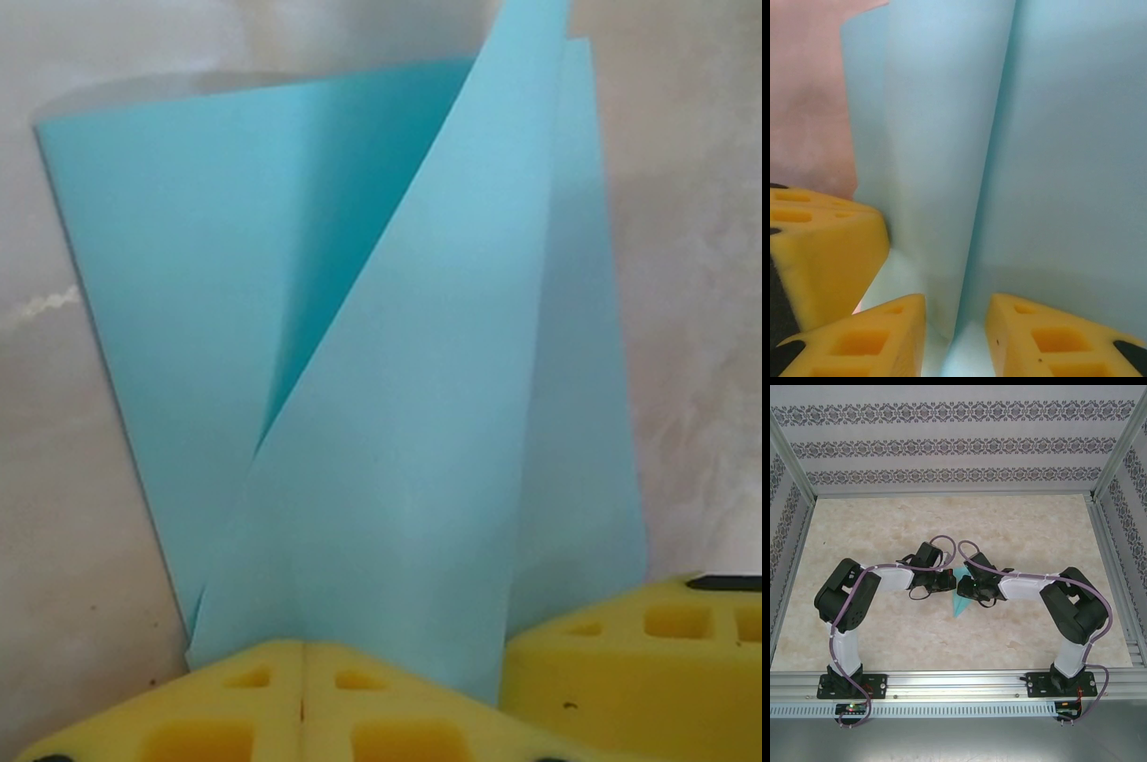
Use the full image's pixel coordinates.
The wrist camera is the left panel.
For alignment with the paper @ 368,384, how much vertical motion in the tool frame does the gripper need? 3.8 centimetres up
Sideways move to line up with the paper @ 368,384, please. 0.7 centimetres right
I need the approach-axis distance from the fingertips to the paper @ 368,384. 0.7 centimetres
